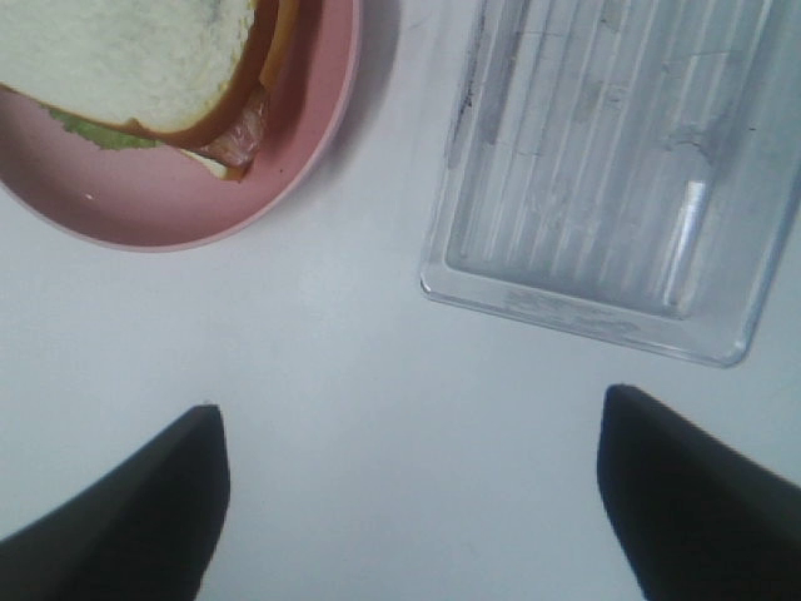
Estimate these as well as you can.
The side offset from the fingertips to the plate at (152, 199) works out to 11.8 cm to the left.
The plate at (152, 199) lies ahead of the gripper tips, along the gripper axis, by 20.2 cm.
